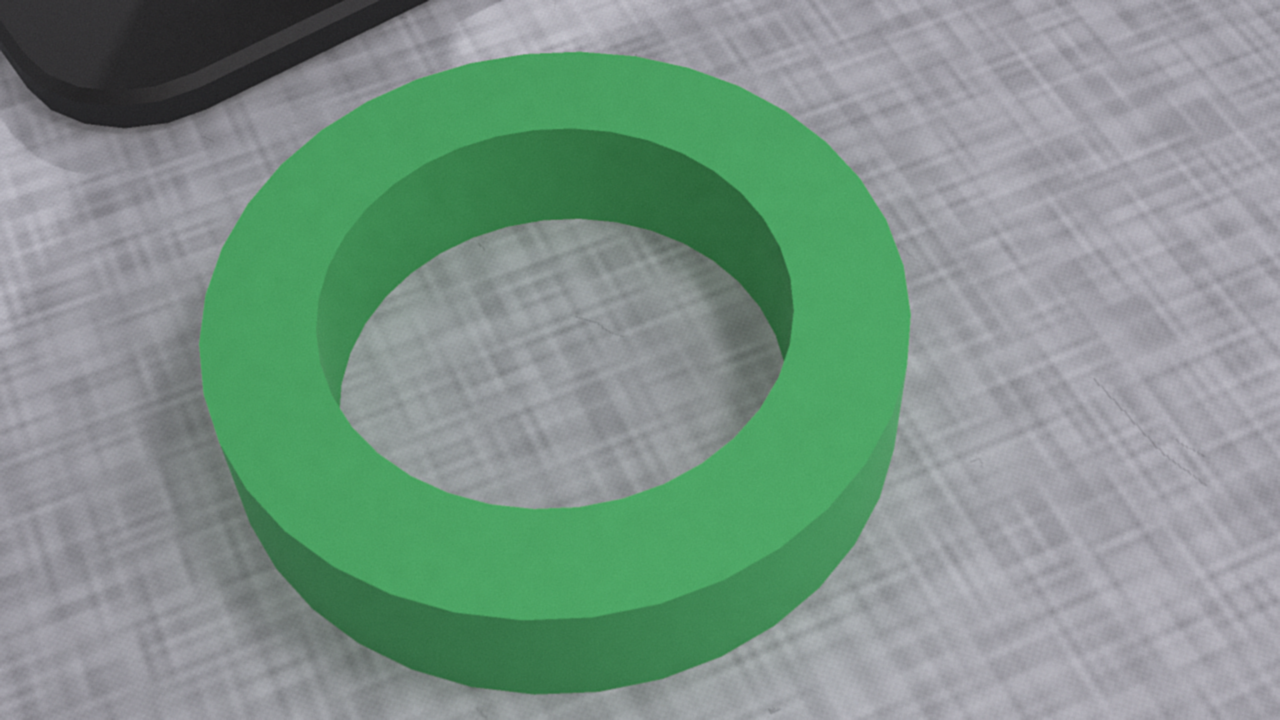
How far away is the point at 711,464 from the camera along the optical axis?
0.28 m

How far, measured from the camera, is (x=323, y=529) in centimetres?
27.4

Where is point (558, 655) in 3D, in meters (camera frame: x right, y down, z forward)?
(-0.012, 0.043, 0.274)

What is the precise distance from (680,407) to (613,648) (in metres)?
0.05

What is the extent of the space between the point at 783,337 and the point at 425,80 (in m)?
0.08

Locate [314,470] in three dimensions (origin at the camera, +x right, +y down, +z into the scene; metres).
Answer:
(-0.049, 0.017, 0.280)

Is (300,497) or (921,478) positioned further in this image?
(921,478)

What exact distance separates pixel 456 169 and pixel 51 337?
0.08 metres

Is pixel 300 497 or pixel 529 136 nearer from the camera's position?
pixel 300 497

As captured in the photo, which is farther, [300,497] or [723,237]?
[723,237]

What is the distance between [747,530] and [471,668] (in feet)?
0.15

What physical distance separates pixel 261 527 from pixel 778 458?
80mm

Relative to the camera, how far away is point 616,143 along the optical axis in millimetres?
321

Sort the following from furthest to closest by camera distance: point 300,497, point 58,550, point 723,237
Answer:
point 723,237
point 58,550
point 300,497

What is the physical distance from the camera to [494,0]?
1.225 ft

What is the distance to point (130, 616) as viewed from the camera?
0.964 ft

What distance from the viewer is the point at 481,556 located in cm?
27.1

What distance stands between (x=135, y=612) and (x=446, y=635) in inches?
2.18

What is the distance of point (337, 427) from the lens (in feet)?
0.93

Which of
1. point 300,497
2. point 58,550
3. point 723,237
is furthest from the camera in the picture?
point 723,237

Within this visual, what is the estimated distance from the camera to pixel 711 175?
31.5cm

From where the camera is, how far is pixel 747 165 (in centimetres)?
31.4

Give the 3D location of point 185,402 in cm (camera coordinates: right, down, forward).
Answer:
(-7.7, 0.7, 31.8)
